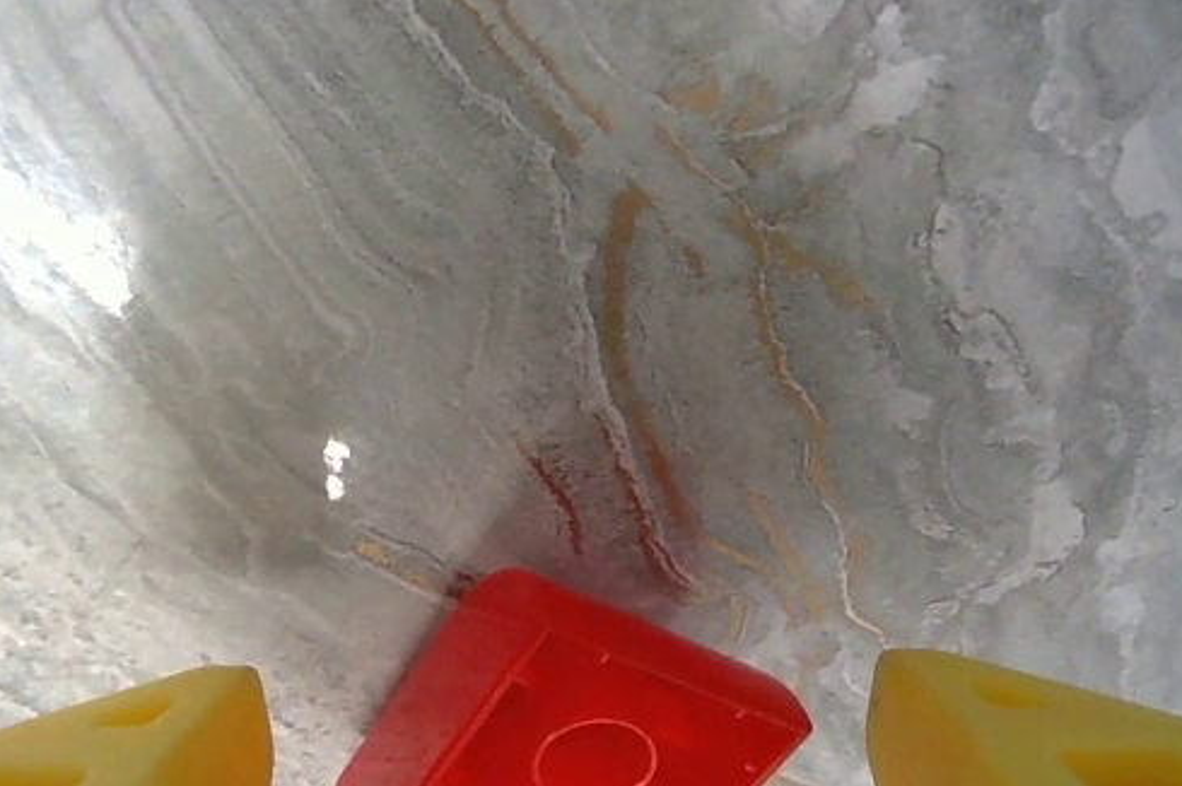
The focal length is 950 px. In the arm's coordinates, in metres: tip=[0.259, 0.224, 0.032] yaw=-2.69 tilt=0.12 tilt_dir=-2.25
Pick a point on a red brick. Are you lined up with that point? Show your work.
Red brick: at (560, 765)
Going straight down, the gripper lands at: (568, 699)
Error right in the image ≈ -0.001 m
Error up in the image ≈ -0.005 m
Image right, in the arm's axes = (cos(yaw), sin(yaw)) = (cos(-2.69), sin(-2.69)) = (-0.900, -0.436)
Image up, in the arm's axes = (-sin(yaw), cos(yaw)) = (0.436, -0.900)
Move = error right × image right + error up × image up = -0.001 × (-0.900, -0.436) + (-0.005) × (0.436, -0.900) = (-0.001, 0.005) m
Goal = tip + move = (0.259, 0.224) + (-0.001, 0.005) = (0.258, 0.229) m
Distance to move = √((-0.001)² + 0.005²) = 0.005 m
Lined up (within 0.02 m)? 0.005 < 0.02, so yes
